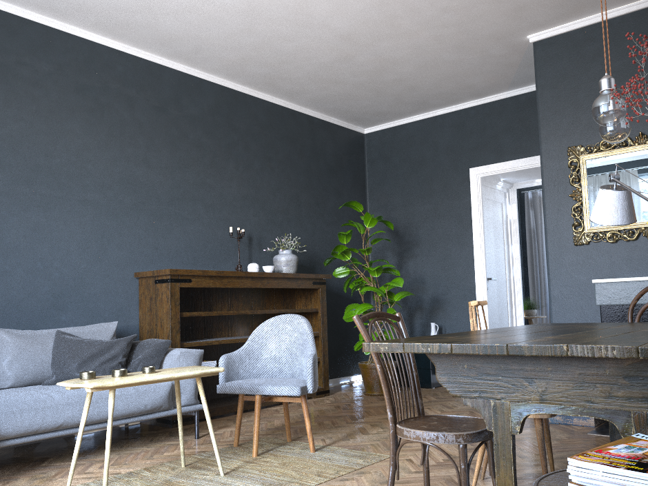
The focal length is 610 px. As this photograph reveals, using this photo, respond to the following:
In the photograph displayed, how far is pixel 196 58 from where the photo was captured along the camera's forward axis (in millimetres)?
5261

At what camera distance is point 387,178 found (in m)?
7.24

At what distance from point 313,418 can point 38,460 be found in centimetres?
195

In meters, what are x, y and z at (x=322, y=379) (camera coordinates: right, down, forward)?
(-0.02, 1.31, 5.82)

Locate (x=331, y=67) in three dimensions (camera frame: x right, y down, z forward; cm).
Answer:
(7, -158, 556)

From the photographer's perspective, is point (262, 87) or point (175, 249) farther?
point (262, 87)

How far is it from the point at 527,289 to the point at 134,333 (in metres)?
8.02

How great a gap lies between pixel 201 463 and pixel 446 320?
386cm

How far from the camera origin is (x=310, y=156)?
21.8 feet

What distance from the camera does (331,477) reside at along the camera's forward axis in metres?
2.99

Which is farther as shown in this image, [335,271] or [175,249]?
[335,271]

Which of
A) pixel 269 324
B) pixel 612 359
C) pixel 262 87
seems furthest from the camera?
pixel 262 87

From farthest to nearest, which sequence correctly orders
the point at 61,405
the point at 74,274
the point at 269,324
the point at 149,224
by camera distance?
the point at 149,224, the point at 74,274, the point at 269,324, the point at 61,405

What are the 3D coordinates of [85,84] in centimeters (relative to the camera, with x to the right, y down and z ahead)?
(-181, -120, 465)

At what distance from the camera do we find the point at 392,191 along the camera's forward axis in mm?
7181

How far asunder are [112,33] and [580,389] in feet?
14.2

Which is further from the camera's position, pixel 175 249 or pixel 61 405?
pixel 175 249

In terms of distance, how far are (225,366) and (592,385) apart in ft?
8.24

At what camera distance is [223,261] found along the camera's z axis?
5535mm

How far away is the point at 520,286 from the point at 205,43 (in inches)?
173

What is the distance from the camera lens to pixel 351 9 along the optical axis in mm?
4503

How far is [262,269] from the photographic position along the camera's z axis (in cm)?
591

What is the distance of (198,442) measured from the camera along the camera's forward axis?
393 centimetres
